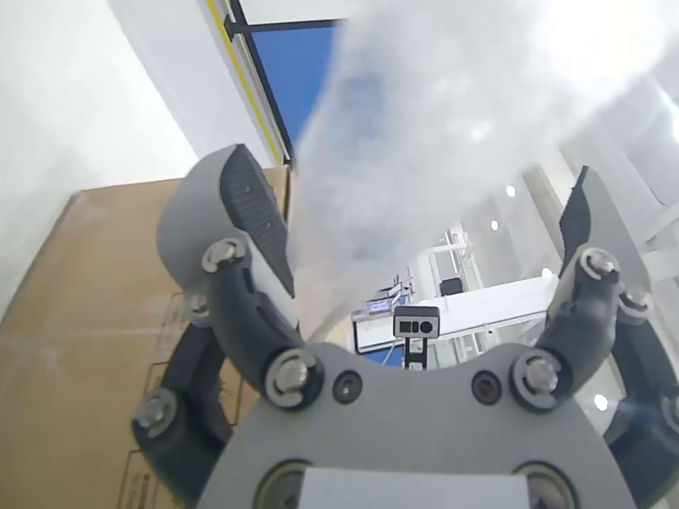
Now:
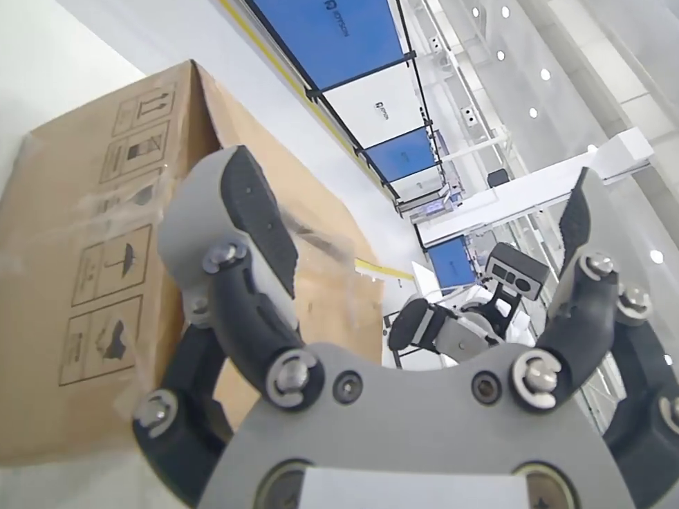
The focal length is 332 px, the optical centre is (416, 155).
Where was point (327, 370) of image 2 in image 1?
on the gripper
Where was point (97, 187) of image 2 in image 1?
[173, 287]
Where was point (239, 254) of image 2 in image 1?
on the gripper
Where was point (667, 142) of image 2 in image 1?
hidden
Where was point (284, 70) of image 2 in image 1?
[270, 135]
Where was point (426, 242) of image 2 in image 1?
[362, 346]
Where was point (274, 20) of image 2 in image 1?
[276, 89]
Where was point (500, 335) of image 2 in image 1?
hidden
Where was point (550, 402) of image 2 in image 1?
on the gripper
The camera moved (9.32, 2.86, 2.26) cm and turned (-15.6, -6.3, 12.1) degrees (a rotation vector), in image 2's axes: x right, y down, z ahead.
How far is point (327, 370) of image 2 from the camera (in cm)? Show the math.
Same point in image 1: it moves with the camera, so can't triangulate
Depth by eye ≈ 6.1 cm
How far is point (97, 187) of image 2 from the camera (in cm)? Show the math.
Same point in image 1: (173, 287)
Lens distortion: too large to triangulate
Depth by eye ≈ 19.7 cm
